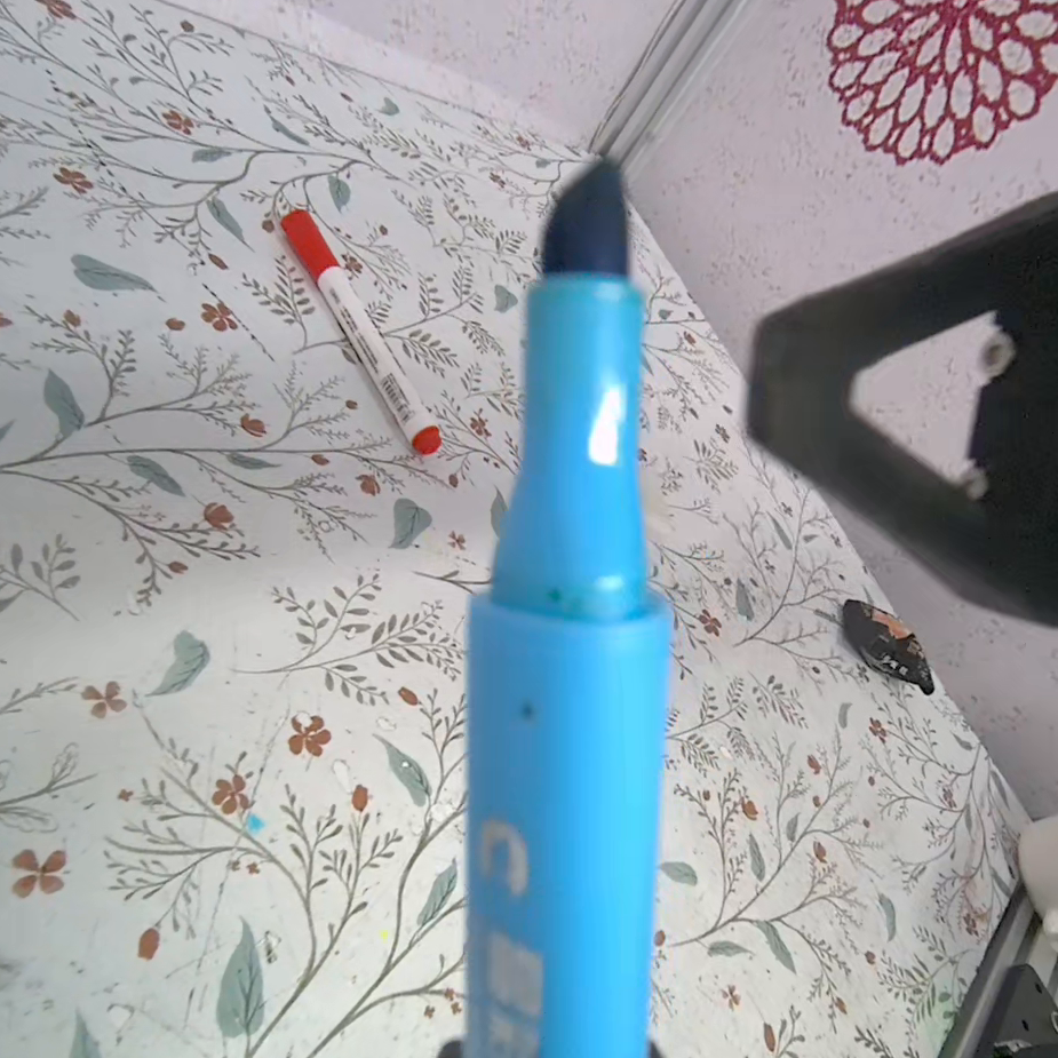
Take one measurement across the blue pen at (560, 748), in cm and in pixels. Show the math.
True size ~ 1.4 cm
Endpoints: (469, 745), (664, 752)
Size in the image = sqrt((664 - 469)**2 + (752 - 745)**2) = 195 px
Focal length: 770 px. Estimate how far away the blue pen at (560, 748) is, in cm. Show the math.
Distance from the camera = focal length * true size / size in the image = 770 * 1.4 / 195 = 5.5 cm
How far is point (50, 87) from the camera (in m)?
0.37
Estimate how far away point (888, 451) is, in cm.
10.8
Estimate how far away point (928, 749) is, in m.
0.58
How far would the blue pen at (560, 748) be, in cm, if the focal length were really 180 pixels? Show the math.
Distance from the camera = focal length * true size / size in the image = 180 * 1.4 / 195 = 1.3 cm
